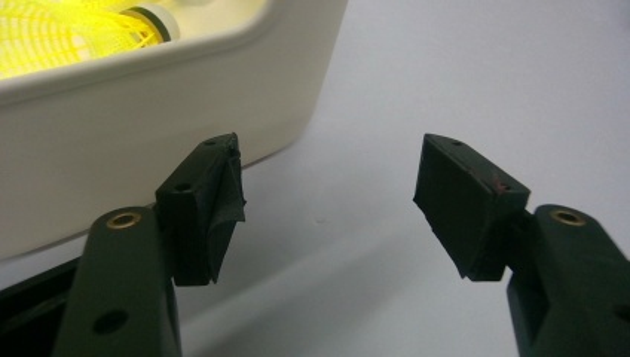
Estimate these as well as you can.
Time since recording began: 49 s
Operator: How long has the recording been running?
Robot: 49 seconds
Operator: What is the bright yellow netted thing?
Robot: A shuttlecock
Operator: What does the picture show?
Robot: An open, empty dark gripper is over a plain pale surface, next to a white bin with something yellow and netted inside.
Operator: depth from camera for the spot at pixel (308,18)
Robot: 3.7 inches.
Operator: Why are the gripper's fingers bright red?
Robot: They aren't red; they're dark, nearly black.
